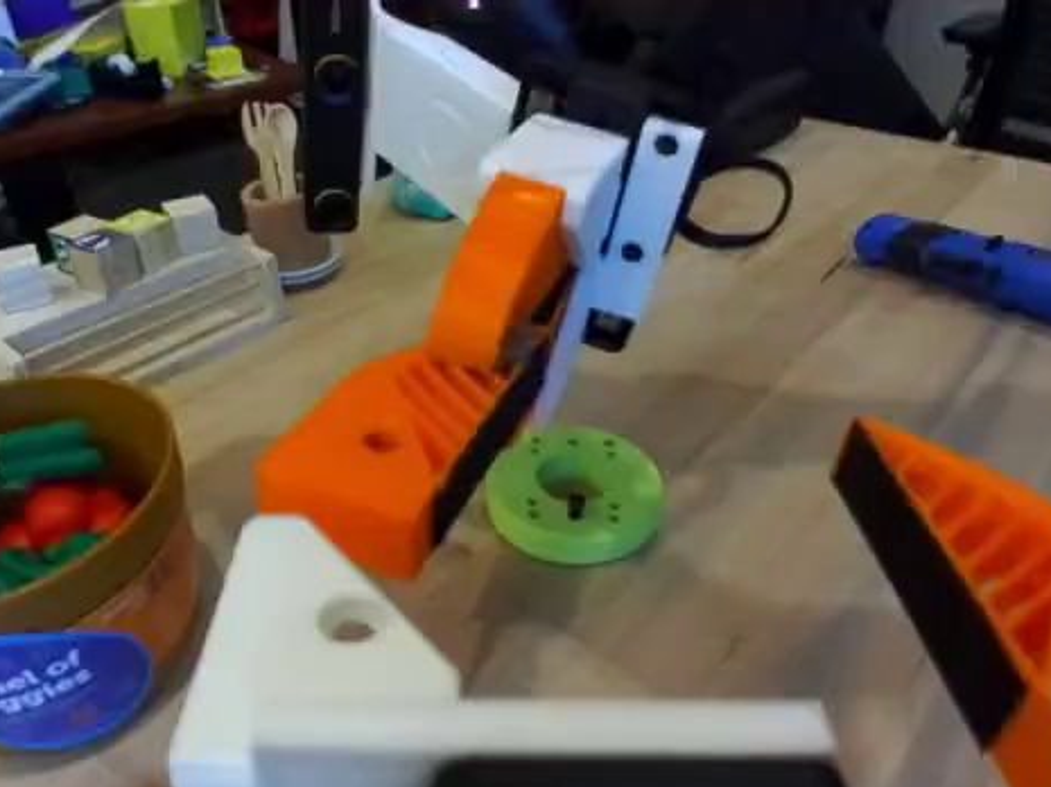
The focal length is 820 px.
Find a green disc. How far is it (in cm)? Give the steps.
Pixel: (572, 482)
Edge pixels: (487, 496), (661, 496)
Apparent size = 661 - 487 = 174 px
Real size ≈ 8.5 cm
Depth = focal length * real size / apparent size = 820 * 8.5 / 174 = 40.1 cm
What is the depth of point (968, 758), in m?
0.308
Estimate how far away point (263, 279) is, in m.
0.565
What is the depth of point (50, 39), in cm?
155.4
